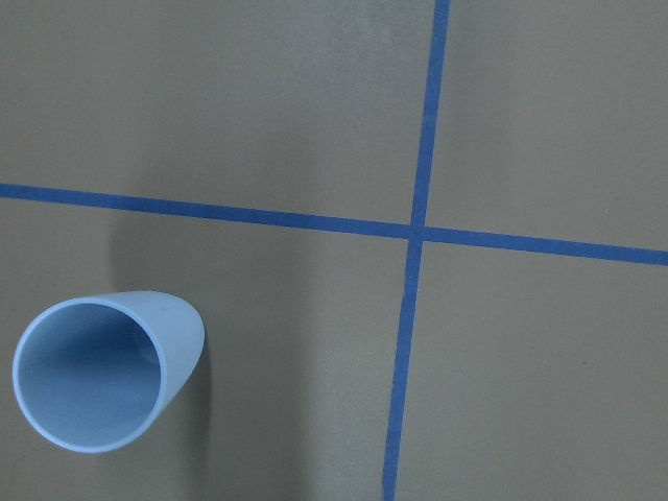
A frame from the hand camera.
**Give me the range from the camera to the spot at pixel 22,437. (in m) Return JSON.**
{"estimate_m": 0.359}

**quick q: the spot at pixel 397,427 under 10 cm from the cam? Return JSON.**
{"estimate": false}

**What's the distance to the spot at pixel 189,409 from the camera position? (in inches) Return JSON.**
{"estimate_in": 13.9}

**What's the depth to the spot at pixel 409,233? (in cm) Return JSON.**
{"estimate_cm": 34.1}

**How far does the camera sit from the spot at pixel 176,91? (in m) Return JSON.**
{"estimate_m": 0.343}

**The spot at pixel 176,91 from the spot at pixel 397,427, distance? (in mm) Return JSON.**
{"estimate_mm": 288}

